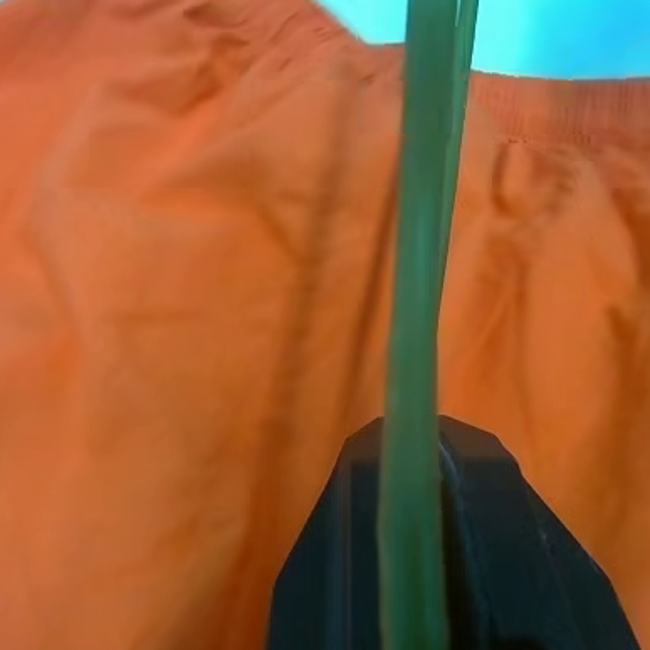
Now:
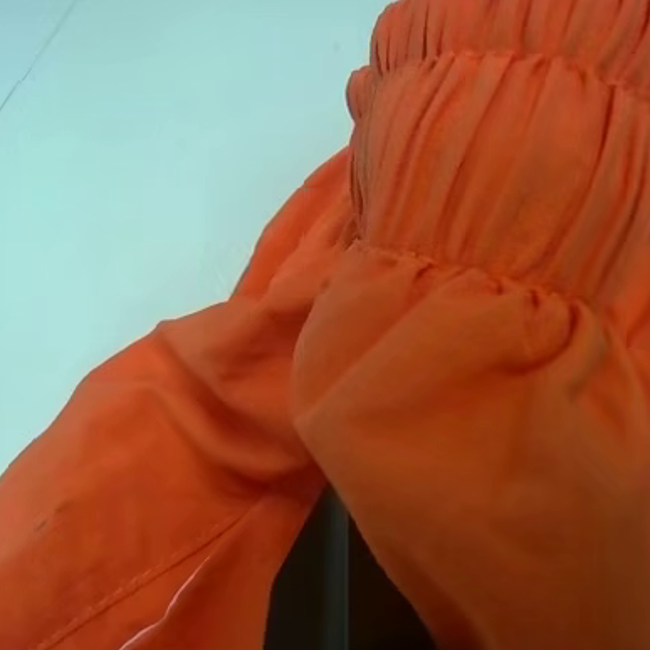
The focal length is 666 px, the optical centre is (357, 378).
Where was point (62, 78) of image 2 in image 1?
out of view
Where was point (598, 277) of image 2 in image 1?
moved
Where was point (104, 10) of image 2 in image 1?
out of view
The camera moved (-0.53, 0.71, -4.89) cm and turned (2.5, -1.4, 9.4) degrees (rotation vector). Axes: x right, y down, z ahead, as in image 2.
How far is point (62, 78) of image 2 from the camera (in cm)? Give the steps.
In image 1: out of view, so can't triangulate
Depth by eye ≈ 35.9 cm
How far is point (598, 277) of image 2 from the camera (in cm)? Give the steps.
In image 1: it moved, so can't triangulate
Depth by eye ≈ 6.7 cm
